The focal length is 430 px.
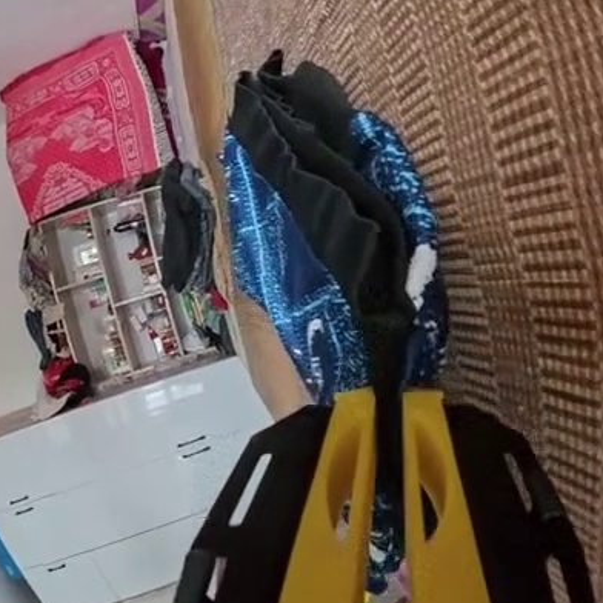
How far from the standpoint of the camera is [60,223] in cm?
239.8

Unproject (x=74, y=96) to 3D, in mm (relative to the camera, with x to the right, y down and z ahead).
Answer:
(-1180, -1069, 2022)

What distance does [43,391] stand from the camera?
92.64 inches

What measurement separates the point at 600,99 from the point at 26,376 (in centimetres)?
316.3

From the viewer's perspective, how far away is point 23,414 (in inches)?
92.94

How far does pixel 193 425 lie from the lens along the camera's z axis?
88.53 inches

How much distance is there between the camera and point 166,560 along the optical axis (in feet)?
7.781

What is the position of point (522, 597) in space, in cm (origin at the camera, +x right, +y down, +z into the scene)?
(3.4, 4.7, 5.2)

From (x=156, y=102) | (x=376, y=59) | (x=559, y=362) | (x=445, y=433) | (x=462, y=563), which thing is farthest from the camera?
(x=156, y=102)

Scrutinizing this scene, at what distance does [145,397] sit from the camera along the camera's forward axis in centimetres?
219.1

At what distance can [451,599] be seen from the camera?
0.054 metres

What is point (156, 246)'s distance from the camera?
8.202 feet

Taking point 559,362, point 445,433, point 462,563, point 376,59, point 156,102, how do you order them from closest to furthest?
point 462,563
point 445,433
point 559,362
point 376,59
point 156,102

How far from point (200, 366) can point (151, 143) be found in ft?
3.748

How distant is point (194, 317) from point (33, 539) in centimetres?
167.9

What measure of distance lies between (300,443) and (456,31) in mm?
149

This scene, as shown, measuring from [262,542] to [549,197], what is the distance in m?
0.122

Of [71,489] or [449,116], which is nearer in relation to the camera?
[449,116]

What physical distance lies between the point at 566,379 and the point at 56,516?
282.2 cm

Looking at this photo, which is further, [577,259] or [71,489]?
[71,489]

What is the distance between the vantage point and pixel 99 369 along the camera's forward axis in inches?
99.82

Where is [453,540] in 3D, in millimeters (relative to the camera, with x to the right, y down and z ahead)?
(26, 42, 65)

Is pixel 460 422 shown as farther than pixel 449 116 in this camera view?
No
